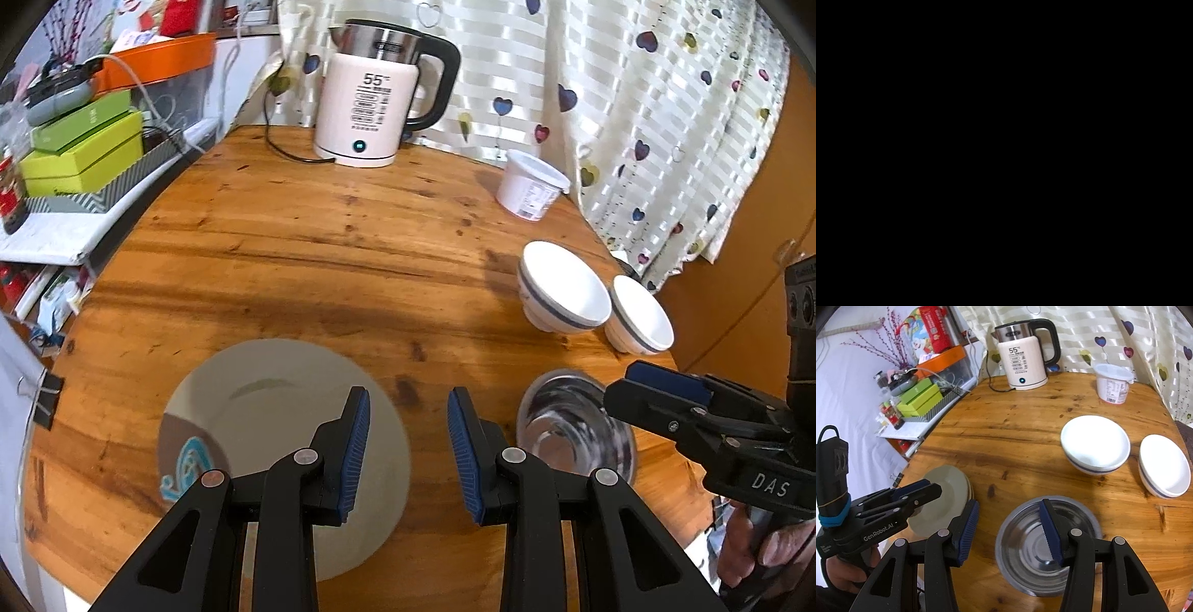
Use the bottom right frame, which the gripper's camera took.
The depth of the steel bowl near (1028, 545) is 18.6 cm.
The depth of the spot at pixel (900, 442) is 94.1 cm.
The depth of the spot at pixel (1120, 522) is 16.1 cm.
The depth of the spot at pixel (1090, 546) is 5.9 cm.
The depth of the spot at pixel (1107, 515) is 17.7 cm.
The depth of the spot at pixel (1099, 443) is 22.0 cm.
